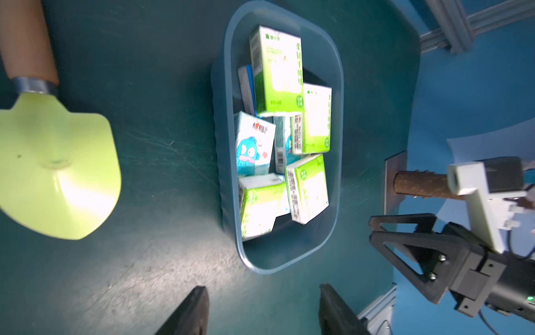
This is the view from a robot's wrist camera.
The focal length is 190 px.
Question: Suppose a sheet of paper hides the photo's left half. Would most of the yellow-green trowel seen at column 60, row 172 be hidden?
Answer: yes

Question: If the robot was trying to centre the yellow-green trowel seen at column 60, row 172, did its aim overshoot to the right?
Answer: yes

